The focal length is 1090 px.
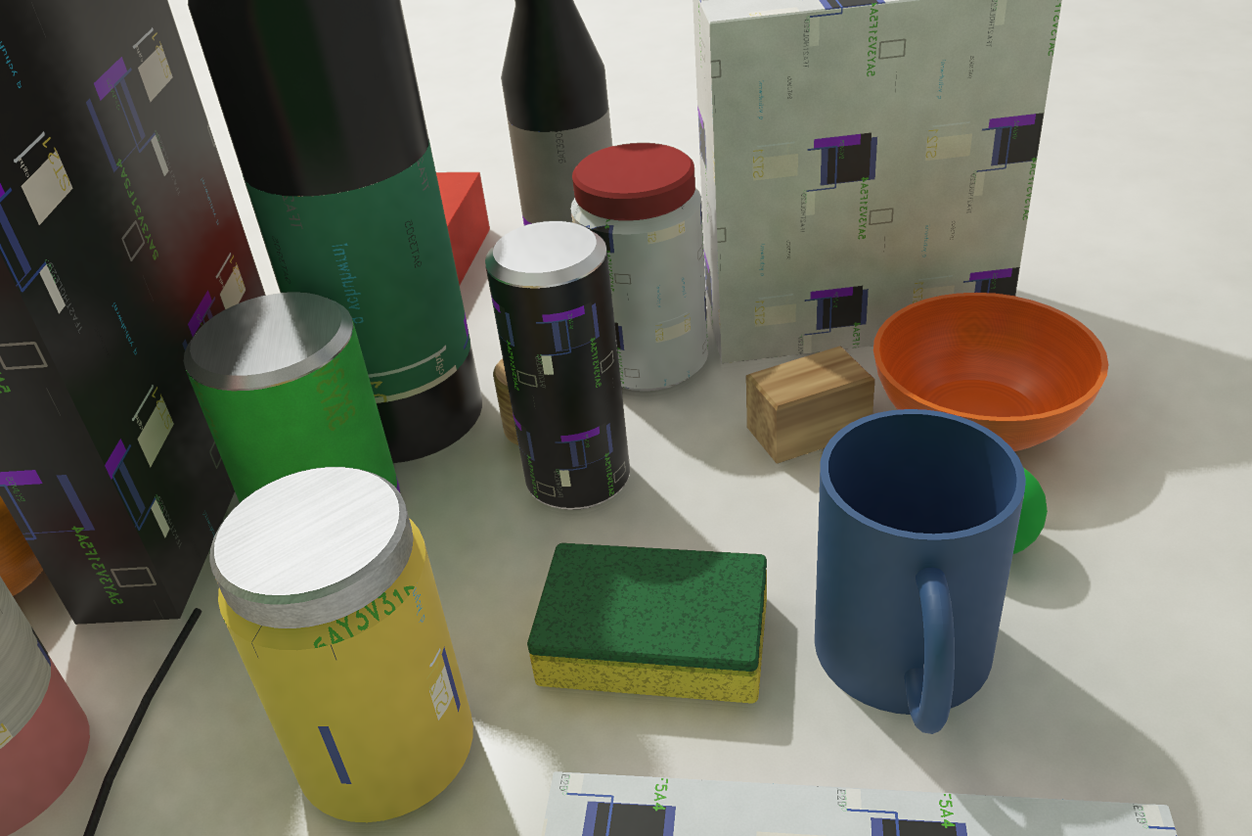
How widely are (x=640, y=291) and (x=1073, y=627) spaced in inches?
10.18

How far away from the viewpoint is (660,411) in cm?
59.3

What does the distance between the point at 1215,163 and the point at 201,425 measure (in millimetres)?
684

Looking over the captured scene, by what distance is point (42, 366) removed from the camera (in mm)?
414

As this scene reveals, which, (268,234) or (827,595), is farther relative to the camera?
(268,234)

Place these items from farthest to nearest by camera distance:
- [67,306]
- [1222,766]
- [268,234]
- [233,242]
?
[233,242], [268,234], [67,306], [1222,766]

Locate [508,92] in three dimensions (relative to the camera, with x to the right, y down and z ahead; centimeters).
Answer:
(-6.6, -18.3, 61.6)

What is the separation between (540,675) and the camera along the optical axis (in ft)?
1.465

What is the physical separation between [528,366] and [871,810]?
22.9cm

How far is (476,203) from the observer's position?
0.746m

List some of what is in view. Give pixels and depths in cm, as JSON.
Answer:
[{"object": "can", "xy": [287, 391], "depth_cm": 46.0}]

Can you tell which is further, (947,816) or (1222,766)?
(1222,766)

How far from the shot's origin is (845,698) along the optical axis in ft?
1.430

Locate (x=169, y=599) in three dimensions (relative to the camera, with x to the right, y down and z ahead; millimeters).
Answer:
(-205, 82, 492)

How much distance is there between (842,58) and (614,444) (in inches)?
8.41

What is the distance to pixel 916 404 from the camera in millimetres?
515

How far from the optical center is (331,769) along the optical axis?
1.259 feet

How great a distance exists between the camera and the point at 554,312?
46.3 cm
